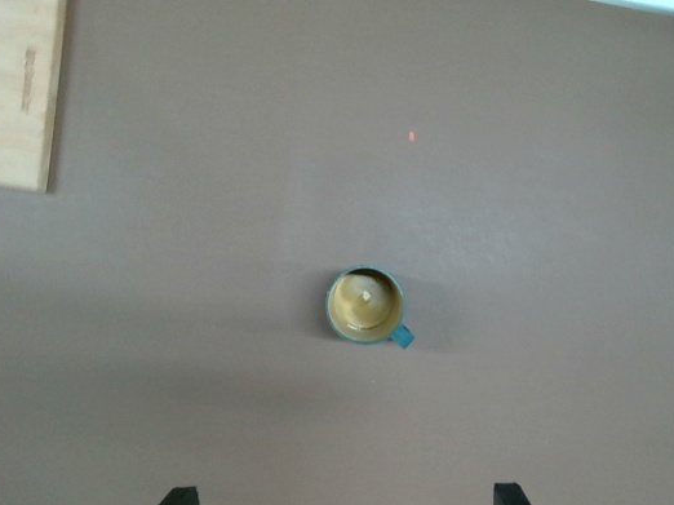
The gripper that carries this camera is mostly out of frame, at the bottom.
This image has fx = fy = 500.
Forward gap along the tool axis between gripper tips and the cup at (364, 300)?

Around 43.8 centimetres.

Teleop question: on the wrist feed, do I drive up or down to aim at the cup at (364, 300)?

Up.

